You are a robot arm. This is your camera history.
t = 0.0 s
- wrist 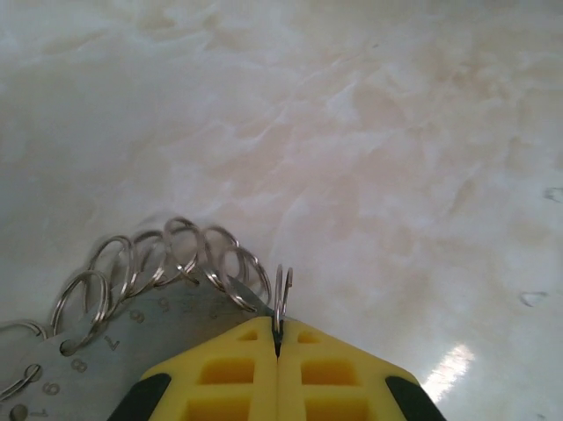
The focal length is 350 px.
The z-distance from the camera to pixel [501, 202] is 14.4 cm.
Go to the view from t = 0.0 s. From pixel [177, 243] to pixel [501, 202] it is 13.2 cm.
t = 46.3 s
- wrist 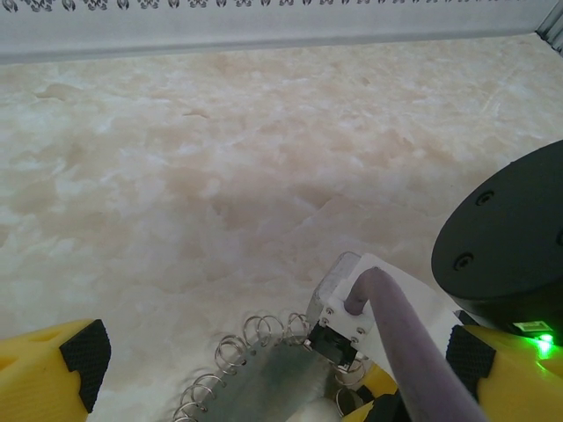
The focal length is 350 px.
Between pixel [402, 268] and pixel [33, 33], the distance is 49.7 cm.
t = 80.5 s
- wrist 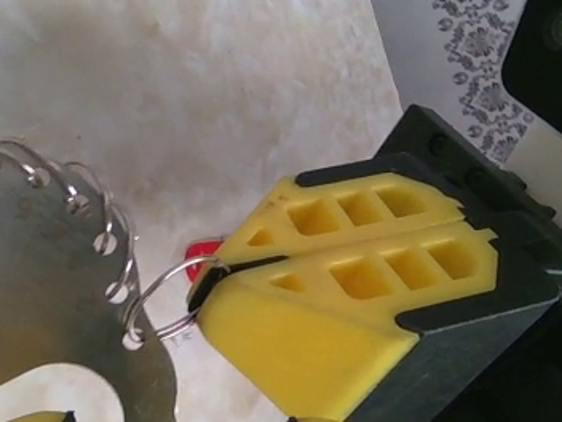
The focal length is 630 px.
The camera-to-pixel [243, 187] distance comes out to 35.8 cm.
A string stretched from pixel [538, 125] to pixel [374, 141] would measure 39.2 cm.
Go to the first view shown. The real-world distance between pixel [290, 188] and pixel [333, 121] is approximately 3.6 cm.
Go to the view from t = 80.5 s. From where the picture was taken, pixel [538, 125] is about 17.6 cm away.
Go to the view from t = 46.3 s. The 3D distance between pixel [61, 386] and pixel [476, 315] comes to 10.1 cm.
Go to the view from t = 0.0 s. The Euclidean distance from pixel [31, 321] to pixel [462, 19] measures 22.8 cm.
